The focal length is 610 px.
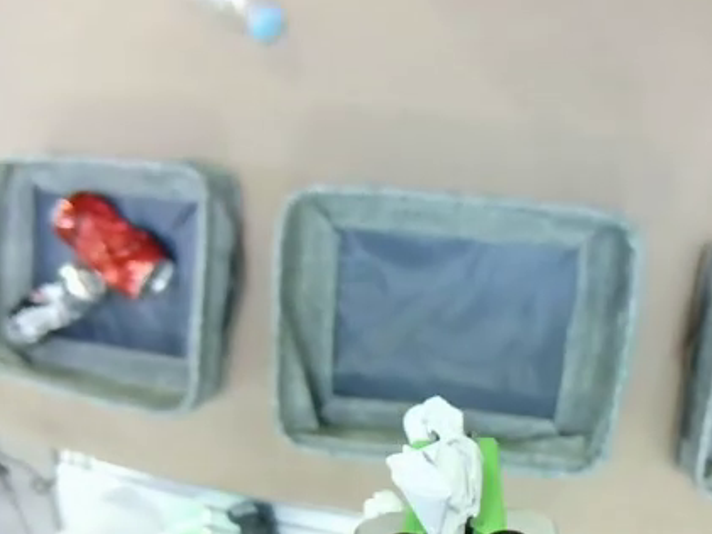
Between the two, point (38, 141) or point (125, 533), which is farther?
point (125, 533)

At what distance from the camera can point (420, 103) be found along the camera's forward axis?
542 mm

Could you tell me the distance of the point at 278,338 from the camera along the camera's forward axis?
1.637ft

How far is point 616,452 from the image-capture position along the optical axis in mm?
534

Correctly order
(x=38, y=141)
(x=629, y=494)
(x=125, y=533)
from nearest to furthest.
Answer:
(x=629, y=494), (x=38, y=141), (x=125, y=533)

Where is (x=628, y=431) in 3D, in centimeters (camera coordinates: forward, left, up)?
(53.0, -25.5, -15.3)

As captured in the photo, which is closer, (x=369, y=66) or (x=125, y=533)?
(x=369, y=66)

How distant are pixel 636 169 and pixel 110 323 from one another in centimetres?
53.7

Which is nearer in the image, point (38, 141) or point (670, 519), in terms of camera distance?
point (670, 519)

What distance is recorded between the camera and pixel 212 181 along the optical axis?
0.524 m

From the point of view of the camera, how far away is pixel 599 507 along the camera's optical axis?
21.29 inches

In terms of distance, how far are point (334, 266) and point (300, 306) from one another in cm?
4.7

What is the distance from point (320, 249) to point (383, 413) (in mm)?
161

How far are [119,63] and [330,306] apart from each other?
0.338 m

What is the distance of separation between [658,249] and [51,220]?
2.005ft

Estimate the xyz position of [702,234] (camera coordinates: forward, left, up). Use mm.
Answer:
(502, -312, 35)

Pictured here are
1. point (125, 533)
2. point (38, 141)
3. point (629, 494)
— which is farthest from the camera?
point (125, 533)

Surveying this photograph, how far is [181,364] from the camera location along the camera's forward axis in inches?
23.70

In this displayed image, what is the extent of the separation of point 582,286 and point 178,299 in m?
0.382

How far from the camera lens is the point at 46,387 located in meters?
0.564

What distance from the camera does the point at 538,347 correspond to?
0.535 meters

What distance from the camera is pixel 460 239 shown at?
540mm

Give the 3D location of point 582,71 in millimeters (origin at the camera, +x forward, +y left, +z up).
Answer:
(511, -197, 178)
